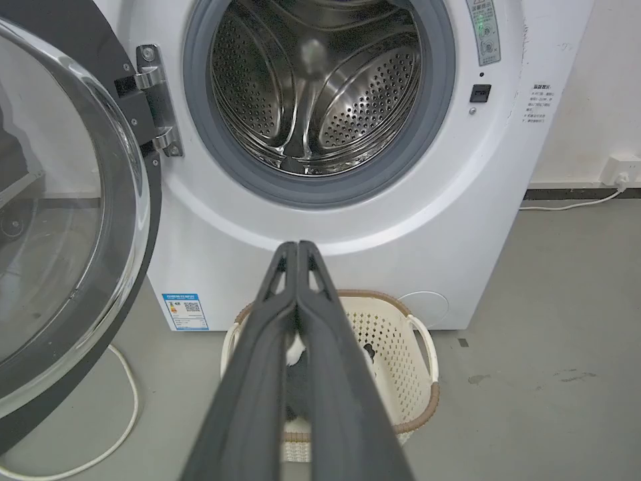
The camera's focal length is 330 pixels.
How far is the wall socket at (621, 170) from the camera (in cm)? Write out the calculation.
Real size ~ 10.4 cm
Edge pixels: (606, 163), (636, 177)
Size in pixels = sqrt((636 - 606)**2 + (177 - 163)**2) = 33 px
Distance from the camera = focal length * real size / size in pixels = 330 * 10.4 / 33 = 104.0 cm
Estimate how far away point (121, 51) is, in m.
0.336
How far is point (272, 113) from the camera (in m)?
0.766
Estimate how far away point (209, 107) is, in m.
0.419
